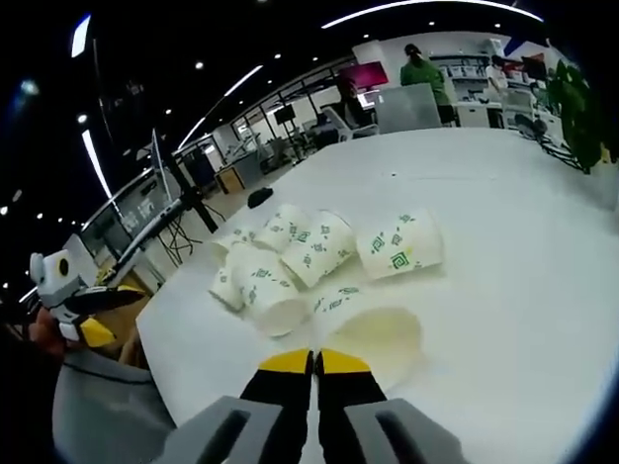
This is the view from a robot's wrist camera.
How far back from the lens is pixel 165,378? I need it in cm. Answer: Approximately 19.6cm.
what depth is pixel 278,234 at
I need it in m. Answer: About 0.312m from the camera.
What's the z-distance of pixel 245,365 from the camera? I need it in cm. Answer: 19.0cm.
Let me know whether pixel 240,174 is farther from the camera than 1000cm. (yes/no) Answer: no
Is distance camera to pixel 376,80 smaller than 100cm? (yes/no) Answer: no
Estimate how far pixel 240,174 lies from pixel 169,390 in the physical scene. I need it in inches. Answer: Around 191.9in.
